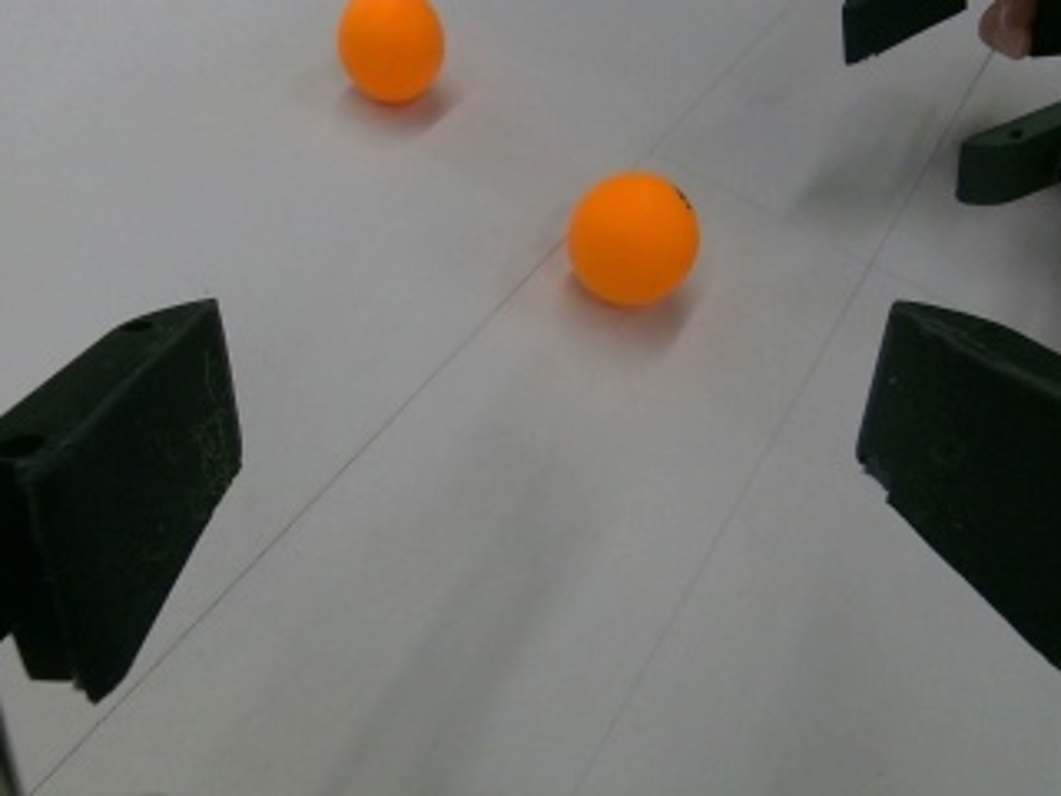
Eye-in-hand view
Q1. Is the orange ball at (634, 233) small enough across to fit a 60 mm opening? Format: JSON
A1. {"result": true}

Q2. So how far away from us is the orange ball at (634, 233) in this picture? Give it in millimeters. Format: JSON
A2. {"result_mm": 206}

